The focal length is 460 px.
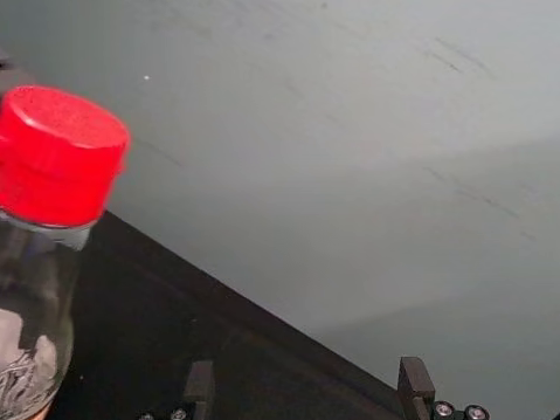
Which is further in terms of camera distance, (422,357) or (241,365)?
(422,357)

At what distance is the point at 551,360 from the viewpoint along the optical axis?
67.6 cm

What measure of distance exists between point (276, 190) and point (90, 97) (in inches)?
12.40

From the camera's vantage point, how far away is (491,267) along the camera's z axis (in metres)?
0.651

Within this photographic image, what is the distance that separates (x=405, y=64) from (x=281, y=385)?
424 mm

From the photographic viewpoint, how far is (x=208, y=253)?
28.90 inches

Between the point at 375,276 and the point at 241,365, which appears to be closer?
the point at 241,365

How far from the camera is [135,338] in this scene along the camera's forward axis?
0.351 m

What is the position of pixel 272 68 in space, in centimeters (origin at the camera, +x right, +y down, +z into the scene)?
(-1.0, -19.3, 62.6)

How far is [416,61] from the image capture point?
588 millimetres

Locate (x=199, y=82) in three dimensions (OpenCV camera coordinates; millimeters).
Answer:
(-115, -181, 651)

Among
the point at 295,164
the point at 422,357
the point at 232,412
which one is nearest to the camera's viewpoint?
the point at 232,412

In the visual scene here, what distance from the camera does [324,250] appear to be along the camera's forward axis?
694 millimetres

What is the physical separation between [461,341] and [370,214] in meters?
0.240

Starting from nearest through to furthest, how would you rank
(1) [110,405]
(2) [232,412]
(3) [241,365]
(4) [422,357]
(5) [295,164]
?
(1) [110,405] < (2) [232,412] < (3) [241,365] < (5) [295,164] < (4) [422,357]

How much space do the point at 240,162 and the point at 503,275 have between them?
16.07 inches

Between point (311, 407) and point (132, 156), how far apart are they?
0.478m

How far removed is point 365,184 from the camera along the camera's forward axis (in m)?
0.650

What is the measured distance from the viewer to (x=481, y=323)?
680 mm

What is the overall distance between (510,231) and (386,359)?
10.73 inches

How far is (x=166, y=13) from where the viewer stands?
0.630m

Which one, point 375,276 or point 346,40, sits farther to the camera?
point 375,276

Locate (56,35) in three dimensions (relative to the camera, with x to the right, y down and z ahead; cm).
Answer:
(-33.0, -25.8, 66.9)
